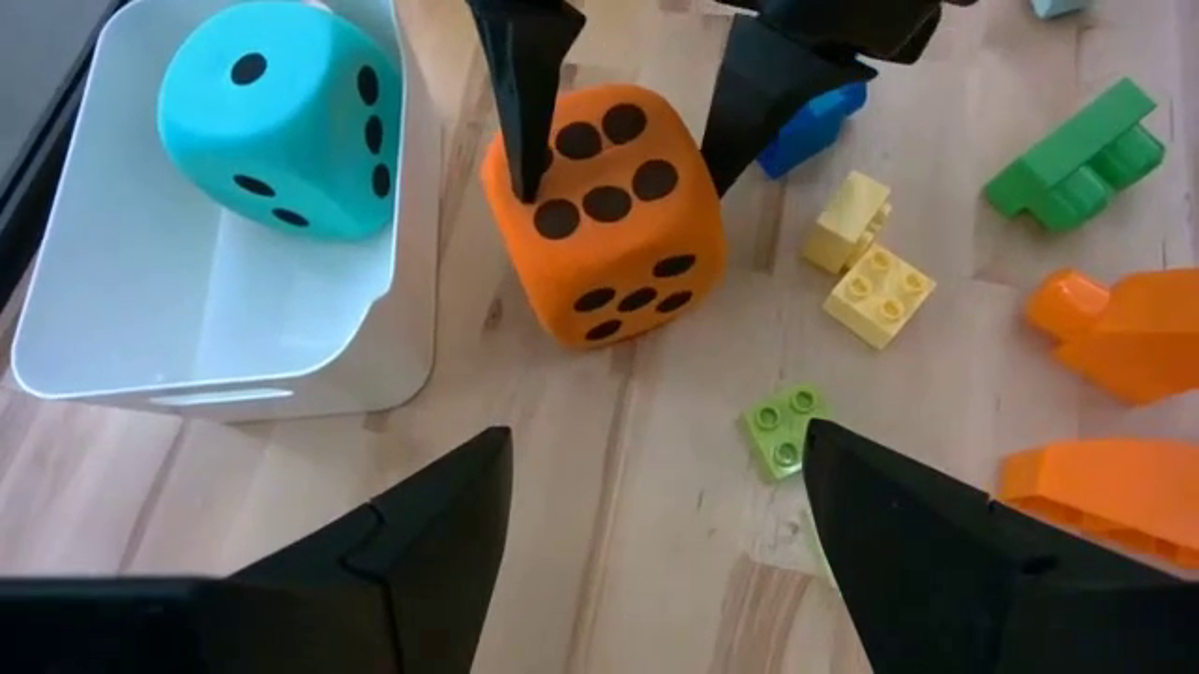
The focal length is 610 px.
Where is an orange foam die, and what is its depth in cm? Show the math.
Location: (609, 214)
Opposite edges: (510, 252), (706, 170)
Size in pixels = sqrt((706 - 510)**2 + (252 - 170)**2) = 212 px
True size ~ 7.6 cm
Distance from the camera = focal length * true size / size in pixels = 610 * 7.6 / 212 = 21.9 cm
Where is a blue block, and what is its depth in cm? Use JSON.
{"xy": [814, 122], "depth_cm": 27.6}
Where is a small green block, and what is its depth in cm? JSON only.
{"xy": [787, 422], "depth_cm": 24.3}
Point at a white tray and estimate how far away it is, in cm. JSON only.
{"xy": [113, 321], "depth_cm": 26.3}
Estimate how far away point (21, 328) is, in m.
0.226
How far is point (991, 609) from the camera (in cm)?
6.2
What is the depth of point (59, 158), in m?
0.352
